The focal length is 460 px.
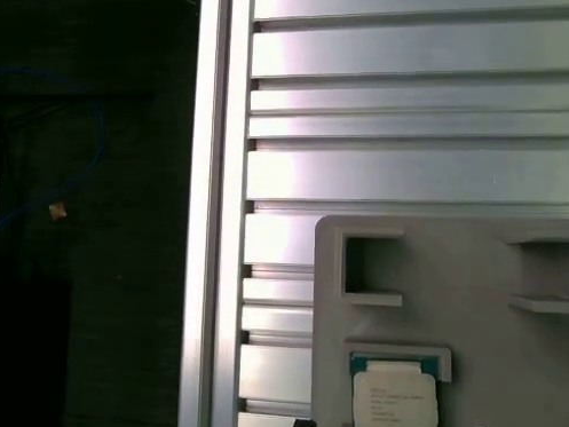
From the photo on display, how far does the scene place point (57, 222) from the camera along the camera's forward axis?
3.807 ft

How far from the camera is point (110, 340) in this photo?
1152mm

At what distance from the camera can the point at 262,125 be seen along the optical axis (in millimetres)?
279

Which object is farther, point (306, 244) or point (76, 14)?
point (76, 14)

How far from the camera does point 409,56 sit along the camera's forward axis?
0.896ft

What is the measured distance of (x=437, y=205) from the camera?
0.271m

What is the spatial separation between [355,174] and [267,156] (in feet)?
0.179

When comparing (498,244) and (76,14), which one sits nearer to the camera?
(498,244)

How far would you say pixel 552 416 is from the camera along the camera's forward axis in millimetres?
260

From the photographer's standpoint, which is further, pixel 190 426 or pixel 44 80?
pixel 44 80

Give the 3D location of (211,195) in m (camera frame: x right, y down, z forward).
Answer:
(-0.045, -0.011, 0.277)

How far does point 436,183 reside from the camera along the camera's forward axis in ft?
0.889

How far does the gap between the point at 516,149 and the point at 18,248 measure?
48.25 inches

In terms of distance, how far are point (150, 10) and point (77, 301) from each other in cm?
77.7

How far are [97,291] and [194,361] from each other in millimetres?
980

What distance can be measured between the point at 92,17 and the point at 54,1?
0.117m

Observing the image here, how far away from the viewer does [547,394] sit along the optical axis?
0.260 meters

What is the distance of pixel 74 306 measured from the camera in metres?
1.155

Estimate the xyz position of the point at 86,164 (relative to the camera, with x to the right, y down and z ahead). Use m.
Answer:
(-0.508, -0.127, 1.161)

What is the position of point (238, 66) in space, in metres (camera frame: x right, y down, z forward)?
(-0.028, -0.091, 0.279)

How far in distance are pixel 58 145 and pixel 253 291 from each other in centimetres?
108.4
